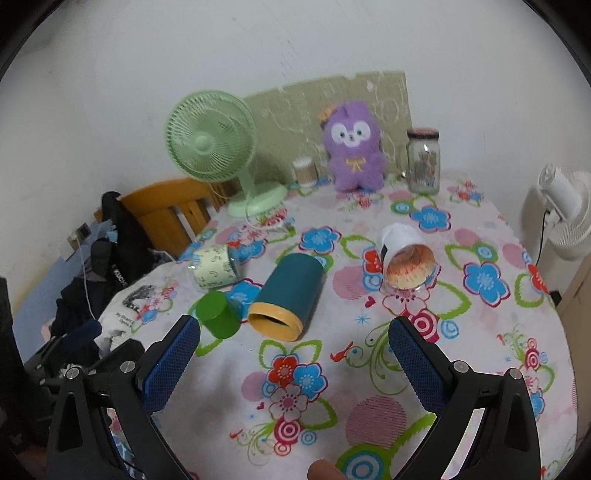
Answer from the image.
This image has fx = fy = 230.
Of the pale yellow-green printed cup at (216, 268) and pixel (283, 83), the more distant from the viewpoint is pixel (283, 83).
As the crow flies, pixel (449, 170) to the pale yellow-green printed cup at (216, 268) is 0.636 meters.
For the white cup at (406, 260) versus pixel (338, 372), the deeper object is the white cup at (406, 260).
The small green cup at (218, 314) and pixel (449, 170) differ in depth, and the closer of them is the small green cup at (218, 314).
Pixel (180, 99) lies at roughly 0.528 meters from the camera.
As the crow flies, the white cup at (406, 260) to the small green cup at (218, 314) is 0.270 meters.
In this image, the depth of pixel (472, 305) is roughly 0.216 meters.
